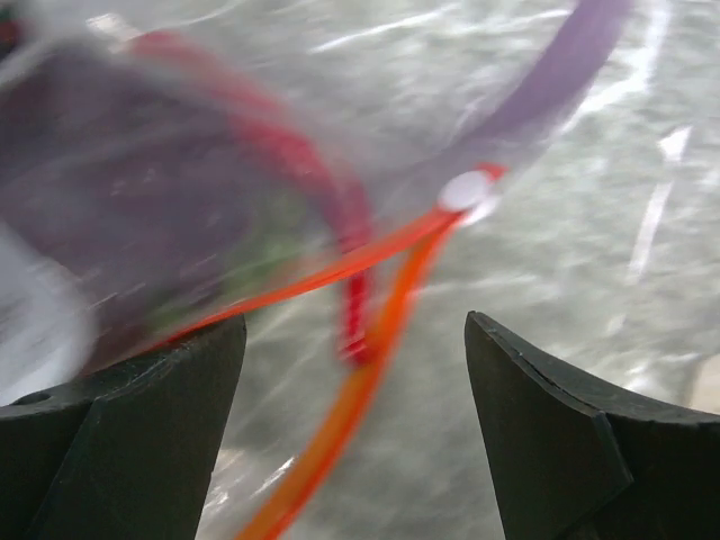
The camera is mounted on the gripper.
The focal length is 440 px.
1. Quick check: how far is point [134, 111] from the zipper strip located at [371, 371]? Report lengths in millimetres.
161 mm
2. If you measured straight from point [173, 480] to point [693, 376] with a ruler, what would you get? Report lengths in millimetres.
236 mm
3. Need to know how much deeper point [496, 260] is than point [263, 520]. Report lengths in millimetres.
31 mm
4. Determine whether point [134, 198] is positioned at a distance of less than 400 mm from the camera.
yes
